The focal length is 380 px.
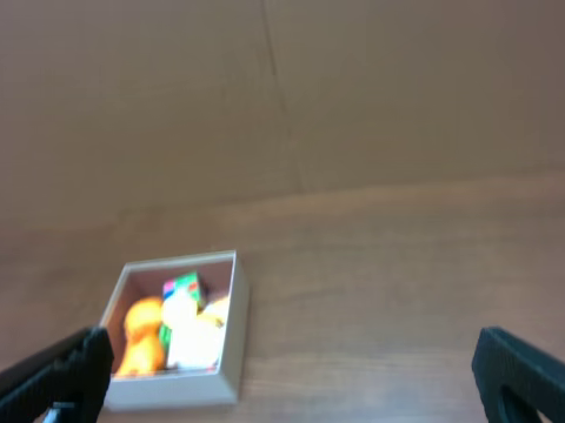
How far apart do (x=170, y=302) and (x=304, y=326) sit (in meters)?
0.206

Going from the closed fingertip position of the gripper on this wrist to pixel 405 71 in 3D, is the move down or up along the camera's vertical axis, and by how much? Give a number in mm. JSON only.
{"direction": "up", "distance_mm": 269}

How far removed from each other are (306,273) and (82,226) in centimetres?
56.9

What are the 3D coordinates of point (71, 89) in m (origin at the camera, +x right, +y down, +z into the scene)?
(-0.389, -0.225, 0.704)

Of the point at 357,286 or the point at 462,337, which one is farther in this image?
the point at 357,286

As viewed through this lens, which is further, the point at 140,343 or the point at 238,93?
the point at 238,93

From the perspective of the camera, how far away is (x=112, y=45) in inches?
25.24

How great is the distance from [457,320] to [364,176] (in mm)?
344

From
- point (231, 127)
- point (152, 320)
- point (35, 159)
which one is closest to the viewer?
point (152, 320)

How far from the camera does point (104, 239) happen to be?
2.784 ft

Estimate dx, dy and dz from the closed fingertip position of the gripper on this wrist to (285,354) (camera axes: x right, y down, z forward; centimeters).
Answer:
(0.4, 17.4, 46.2)

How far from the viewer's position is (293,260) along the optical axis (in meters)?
0.690

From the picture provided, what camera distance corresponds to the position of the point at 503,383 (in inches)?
3.20

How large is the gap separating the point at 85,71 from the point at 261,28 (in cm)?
32.8

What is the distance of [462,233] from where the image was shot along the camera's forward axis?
0.655m

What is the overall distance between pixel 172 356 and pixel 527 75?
0.708 meters

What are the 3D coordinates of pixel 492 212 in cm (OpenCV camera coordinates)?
(37.7, 0.1, 67.7)

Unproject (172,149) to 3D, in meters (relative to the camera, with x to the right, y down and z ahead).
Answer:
(-0.223, -0.126, 0.779)

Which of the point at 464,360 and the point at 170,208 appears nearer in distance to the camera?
the point at 464,360

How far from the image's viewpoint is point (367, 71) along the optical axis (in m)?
0.637

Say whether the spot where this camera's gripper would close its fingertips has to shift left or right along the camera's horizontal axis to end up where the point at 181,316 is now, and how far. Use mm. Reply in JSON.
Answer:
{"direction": "left", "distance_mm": 148}

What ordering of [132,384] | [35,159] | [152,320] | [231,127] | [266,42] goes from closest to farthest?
[132,384]
[152,320]
[266,42]
[231,127]
[35,159]

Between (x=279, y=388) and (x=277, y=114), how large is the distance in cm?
46.1

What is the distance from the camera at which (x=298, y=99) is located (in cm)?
68.3

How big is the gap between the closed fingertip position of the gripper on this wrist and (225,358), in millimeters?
426

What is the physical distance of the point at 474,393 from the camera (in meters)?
0.466

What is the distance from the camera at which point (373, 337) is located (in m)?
0.547
